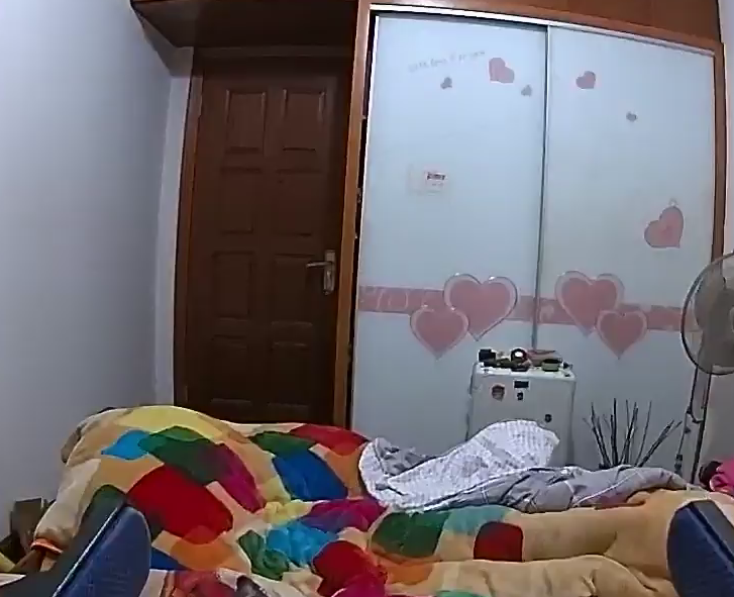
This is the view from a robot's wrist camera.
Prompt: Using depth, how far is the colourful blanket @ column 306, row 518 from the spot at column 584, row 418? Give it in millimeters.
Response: roughly 1591 millimeters

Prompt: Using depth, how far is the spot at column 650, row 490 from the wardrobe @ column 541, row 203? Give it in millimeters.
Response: roughly 1522 millimeters

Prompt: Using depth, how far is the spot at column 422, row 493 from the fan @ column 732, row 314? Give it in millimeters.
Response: roughly 1293 millimeters

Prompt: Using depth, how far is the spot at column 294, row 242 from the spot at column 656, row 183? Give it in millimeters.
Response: roughly 1681 millimeters

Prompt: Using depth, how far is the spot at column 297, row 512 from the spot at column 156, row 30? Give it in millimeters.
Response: roughly 2488 millimeters

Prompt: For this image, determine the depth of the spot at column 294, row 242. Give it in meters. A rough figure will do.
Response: roughly 2.99 meters

